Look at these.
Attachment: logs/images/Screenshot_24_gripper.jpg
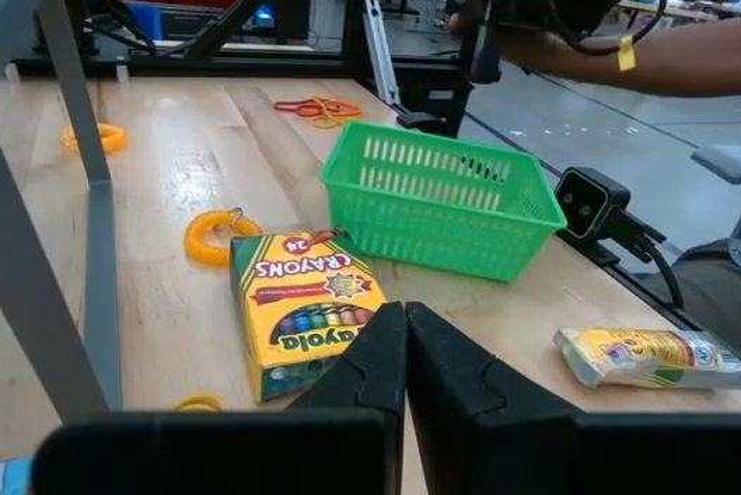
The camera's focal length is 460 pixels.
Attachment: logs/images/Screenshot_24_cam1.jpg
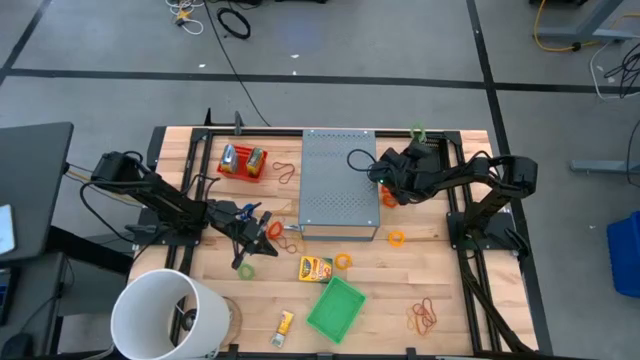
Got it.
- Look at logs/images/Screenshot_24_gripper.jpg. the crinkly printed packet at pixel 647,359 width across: 3 cm
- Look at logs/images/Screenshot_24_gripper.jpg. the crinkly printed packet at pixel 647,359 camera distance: 24 cm
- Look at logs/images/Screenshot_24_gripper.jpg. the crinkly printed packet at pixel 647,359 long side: 10 cm
